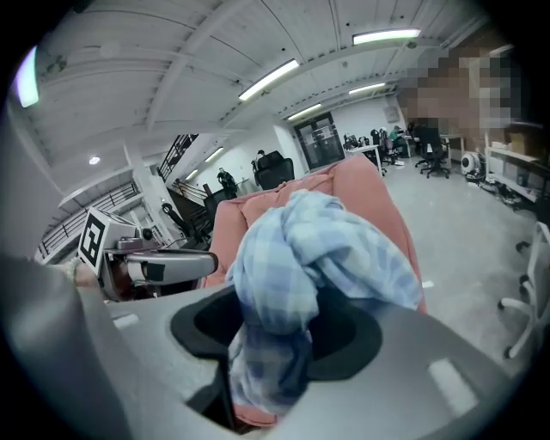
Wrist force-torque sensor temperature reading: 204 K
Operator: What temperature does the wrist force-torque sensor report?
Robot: 204 K
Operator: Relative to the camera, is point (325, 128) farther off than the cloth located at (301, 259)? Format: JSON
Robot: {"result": true}
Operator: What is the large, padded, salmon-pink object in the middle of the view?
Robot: An upholstered chair
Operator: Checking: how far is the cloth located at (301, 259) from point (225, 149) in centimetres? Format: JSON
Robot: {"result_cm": 623}
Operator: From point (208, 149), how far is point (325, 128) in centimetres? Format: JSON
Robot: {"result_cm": 514}
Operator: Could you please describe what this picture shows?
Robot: A wide-angle view from a gripper shows a bunched-up cloth in front of a pink upholstered seat, with office chairs and desks in a large, bright workspace behind it.
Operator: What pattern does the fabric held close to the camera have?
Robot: The fabric has a blue and white checked pattern.
